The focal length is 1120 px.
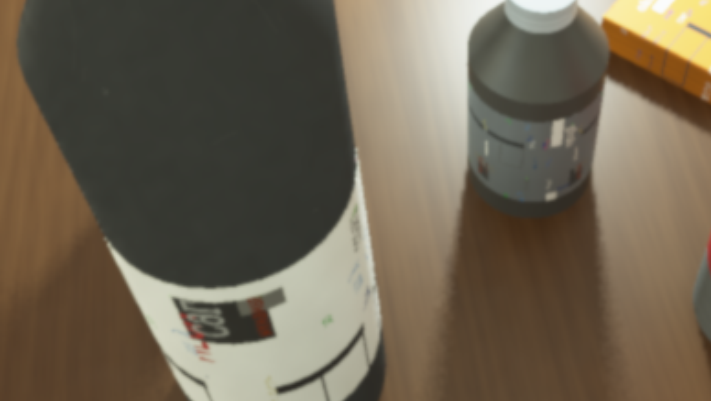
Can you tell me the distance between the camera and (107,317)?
0.53 m

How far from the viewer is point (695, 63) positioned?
0.55m

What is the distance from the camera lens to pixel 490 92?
46.8cm

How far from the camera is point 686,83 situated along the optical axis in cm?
56.3

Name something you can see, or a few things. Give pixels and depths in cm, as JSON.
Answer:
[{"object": "bottle", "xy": [534, 92], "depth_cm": 45.8}]

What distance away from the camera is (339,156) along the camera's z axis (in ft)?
1.11

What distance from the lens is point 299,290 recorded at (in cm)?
36.6
